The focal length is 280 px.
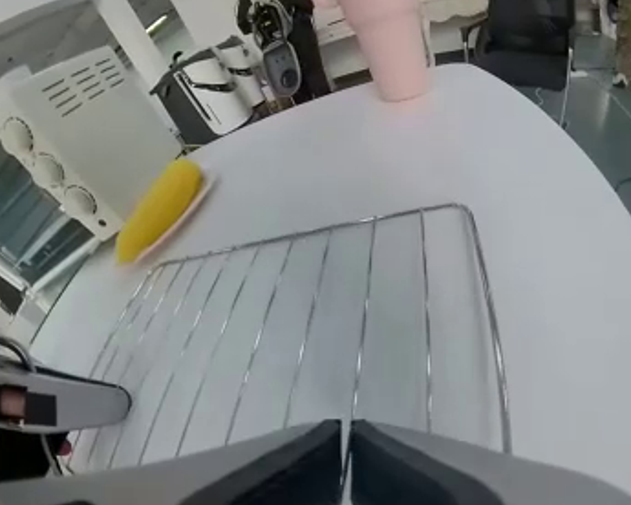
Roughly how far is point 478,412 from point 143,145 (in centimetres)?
57.0

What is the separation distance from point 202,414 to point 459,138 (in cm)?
28.4

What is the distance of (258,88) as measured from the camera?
3.05 metres

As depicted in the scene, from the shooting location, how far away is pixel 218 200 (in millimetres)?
320

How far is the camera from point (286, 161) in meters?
0.31

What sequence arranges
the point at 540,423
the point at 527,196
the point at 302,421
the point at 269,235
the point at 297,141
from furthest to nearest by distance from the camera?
the point at 297,141 > the point at 269,235 > the point at 527,196 > the point at 302,421 > the point at 540,423

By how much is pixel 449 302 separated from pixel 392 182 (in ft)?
0.38

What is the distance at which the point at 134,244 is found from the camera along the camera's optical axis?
285mm

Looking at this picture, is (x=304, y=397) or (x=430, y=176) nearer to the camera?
(x=304, y=397)

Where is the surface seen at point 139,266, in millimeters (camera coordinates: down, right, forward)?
(12, -210, 303)

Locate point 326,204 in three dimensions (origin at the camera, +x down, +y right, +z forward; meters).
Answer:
(-0.039, 0.009, 0.222)

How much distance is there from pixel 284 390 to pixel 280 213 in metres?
0.15

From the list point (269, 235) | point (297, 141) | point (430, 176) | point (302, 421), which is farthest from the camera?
point (297, 141)

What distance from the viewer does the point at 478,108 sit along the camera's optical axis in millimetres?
239

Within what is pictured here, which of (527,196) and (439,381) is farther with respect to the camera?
(527,196)

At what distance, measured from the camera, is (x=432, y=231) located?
0.16 meters

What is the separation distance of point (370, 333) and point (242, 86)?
347.1 centimetres

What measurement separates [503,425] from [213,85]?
3213 millimetres

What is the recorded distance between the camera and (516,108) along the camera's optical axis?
217 mm

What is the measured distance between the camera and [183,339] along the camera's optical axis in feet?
0.62

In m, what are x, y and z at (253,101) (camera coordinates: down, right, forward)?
(-1.776, -0.744, 3.062)

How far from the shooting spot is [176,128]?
2.80 metres

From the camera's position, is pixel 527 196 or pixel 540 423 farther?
pixel 527 196
